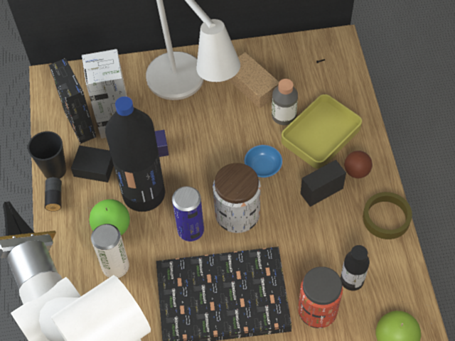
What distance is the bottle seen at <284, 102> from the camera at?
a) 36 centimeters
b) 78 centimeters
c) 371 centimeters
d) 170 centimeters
d

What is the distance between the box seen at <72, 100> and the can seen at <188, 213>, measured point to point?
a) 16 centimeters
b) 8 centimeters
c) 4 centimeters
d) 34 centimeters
d

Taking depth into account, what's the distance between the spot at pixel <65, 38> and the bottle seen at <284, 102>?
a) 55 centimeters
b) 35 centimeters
a

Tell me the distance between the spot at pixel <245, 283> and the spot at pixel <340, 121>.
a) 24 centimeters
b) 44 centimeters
b

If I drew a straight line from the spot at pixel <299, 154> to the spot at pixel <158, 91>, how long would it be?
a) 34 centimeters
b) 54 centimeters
a

